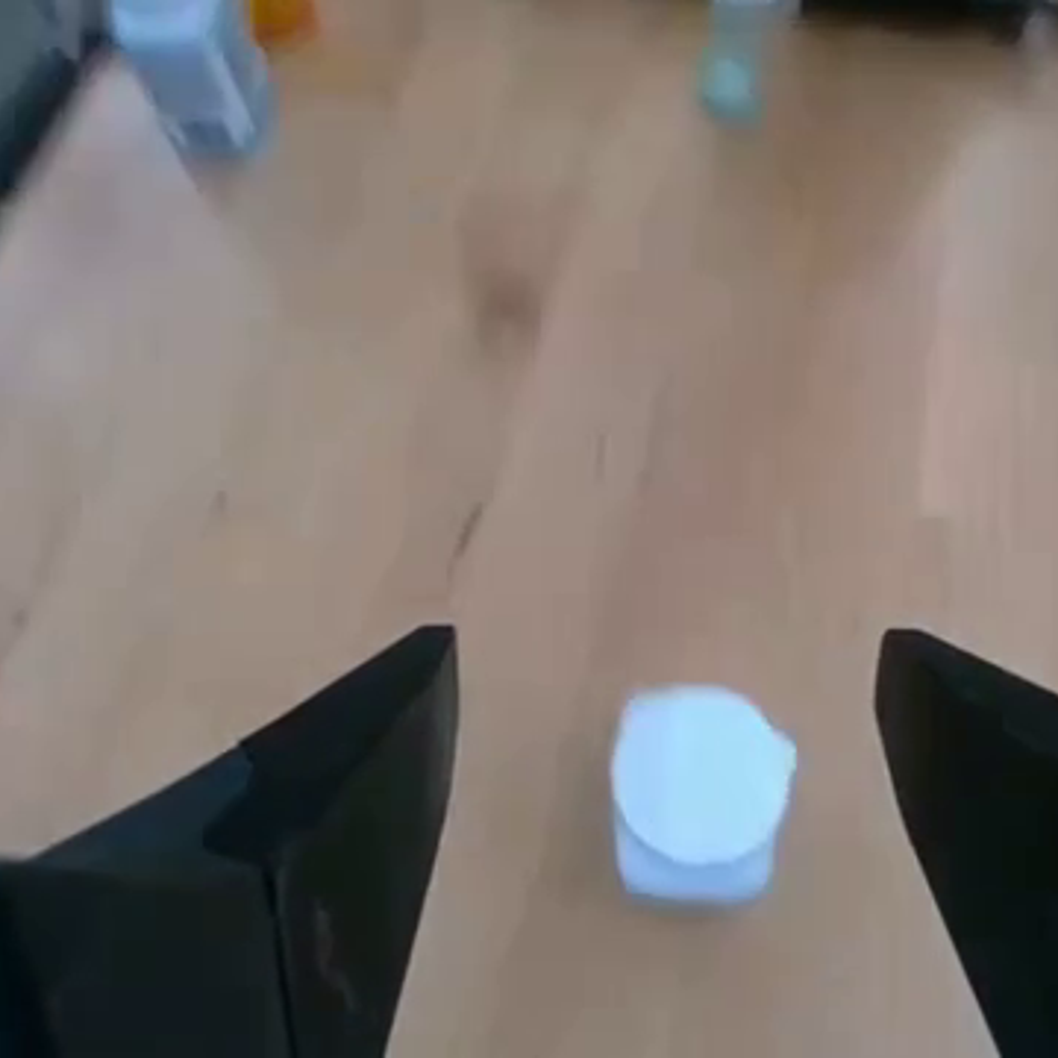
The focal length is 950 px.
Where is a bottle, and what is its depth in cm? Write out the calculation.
Location: (697, 792)
Opposite edges: (703, 686), (703, 903)
Apparent span = 903 - 686 = 217 px
Physical span: about 5.0 cm
Depth = focal length * physical span / apparent span = 950 * 5.0 / 217 = 21.9 cm
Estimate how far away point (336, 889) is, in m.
0.069
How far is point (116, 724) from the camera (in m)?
0.303
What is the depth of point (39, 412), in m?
0.355
